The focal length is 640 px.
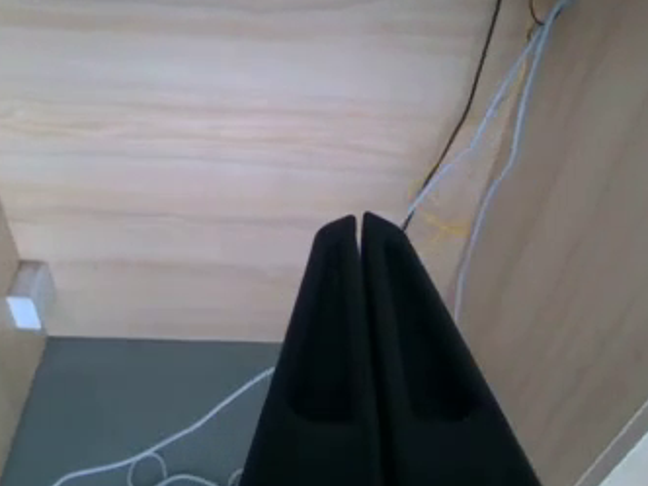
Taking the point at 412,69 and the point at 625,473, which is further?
the point at 412,69

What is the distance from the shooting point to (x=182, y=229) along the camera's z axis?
1.023 metres

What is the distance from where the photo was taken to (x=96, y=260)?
106.3 cm

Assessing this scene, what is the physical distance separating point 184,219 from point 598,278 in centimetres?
61.2

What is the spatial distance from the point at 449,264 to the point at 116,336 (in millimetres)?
621

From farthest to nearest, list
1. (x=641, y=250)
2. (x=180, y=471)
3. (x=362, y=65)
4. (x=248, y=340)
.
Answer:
(x=248, y=340) → (x=180, y=471) → (x=362, y=65) → (x=641, y=250)

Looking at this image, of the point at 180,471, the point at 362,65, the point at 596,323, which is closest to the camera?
the point at 596,323

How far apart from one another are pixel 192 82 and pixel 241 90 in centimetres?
6.4

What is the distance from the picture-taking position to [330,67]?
84.0cm

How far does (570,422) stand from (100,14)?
71.4 cm

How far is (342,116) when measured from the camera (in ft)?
2.921

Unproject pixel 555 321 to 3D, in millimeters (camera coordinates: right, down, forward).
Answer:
(258, 90, 739)

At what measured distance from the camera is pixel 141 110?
87.5cm

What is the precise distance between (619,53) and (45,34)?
0.653 m

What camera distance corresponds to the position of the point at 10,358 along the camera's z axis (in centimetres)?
101.9

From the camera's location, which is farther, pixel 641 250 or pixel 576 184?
pixel 576 184

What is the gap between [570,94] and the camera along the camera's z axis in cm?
73.6

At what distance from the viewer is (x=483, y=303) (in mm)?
964

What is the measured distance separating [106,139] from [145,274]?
0.891 feet

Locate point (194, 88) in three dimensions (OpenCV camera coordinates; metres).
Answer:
(-0.175, -0.202, 0.857)

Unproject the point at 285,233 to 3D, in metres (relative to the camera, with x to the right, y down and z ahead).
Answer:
(-0.066, -0.013, 1.035)

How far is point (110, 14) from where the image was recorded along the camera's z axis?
78.5 cm

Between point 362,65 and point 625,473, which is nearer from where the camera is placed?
point 625,473
